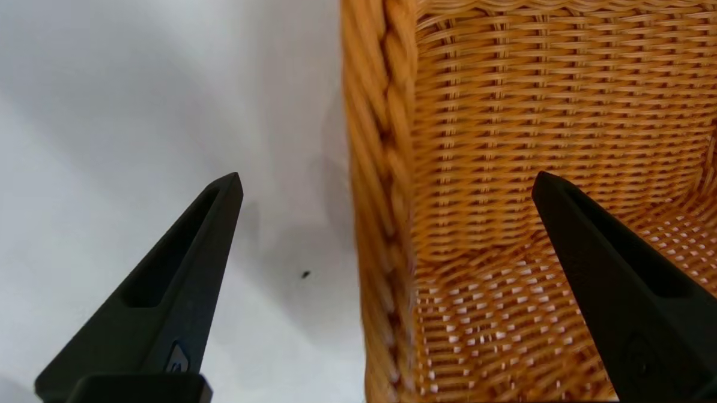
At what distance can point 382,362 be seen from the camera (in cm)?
11.2

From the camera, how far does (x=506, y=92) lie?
181mm

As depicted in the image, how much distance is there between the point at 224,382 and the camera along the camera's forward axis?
0.206 metres

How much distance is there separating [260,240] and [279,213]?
1.5 centimetres

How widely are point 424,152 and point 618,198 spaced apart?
0.473 ft

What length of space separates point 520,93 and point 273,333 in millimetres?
174

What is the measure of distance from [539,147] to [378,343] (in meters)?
0.145

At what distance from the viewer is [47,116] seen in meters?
0.136

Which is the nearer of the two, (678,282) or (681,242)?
(678,282)

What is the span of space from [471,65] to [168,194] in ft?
0.462

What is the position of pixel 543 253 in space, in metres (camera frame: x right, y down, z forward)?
(0.105, 0.030, 0.218)

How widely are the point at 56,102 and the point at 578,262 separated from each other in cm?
17.3

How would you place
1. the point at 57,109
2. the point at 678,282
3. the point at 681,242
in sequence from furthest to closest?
the point at 681,242
the point at 57,109
the point at 678,282

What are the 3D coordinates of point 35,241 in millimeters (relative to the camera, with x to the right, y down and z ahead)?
(-124, 16, 150)

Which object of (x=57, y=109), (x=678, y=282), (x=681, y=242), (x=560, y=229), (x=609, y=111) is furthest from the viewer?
(x=681, y=242)

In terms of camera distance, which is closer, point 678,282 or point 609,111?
point 678,282

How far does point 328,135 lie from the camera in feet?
0.563

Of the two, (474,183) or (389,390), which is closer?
(389,390)

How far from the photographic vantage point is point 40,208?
0.146 metres

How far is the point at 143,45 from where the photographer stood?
0.137 metres

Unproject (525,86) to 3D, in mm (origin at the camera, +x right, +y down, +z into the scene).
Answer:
(80, -55, 184)

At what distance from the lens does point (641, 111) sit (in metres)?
0.212

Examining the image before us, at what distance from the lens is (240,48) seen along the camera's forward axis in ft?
0.482
